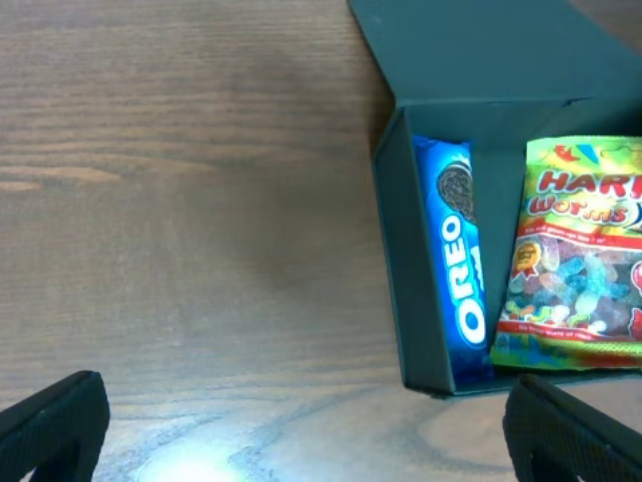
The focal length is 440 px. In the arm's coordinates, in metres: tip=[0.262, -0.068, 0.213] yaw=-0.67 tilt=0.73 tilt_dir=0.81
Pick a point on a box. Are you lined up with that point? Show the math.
Box: pixel (508, 74)
Where the gripper would land if it went straight down: (273, 373)
Error right in the image ~ 0.157 m
Error up in the image ~ 0.205 m
Image right, in the arm's axes = (cos(yaw), sin(yaw)) = (cos(-0.67), sin(-0.67)) = (0.784, -0.621)
Image up, in the arm's axes = (-sin(yaw), cos(yaw)) = (0.621, 0.784)
Move = error right * image right + error up * image up = 0.157 * (0.784, -0.621) + 0.205 * (0.621, 0.784) = (0.250, 0.063) m
Target = tip + move = (0.262, -0.068) + (0.250, 0.063) = (0.512, -0.005) m
Length of the move = sqrt(0.250**2 + 0.063**2) = 0.258 m
Lined up (within 0.02 m)? 0.258 >= 0.02, so no
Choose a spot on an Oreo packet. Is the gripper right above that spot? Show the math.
Oreo packet: pixel (440, 155)
Where the gripper would land if it went straight down: (273, 373)
Error right in the image ~ 0.115 m
Error up in the image ~ 0.153 m
Image right, in the arm's axes = (cos(yaw), sin(yaw)) = (cos(-0.67), sin(-0.67)) = (0.784, -0.621)
Image up, in the arm's axes = (-sin(yaw), cos(yaw)) = (0.621, 0.784)
Move = error right * image right + error up * image up = 0.115 * (0.784, -0.621) + 0.153 * (0.621, 0.784) = (0.185, 0.049) m
Target = tip + move = (0.262, -0.068) + (0.185, 0.049) = (0.447, -0.019) m
Length of the move = sqrt(0.185**2 + 0.049**2) = 0.191 m
Lined up (within 0.02 m)? 0.191 >= 0.02, so no
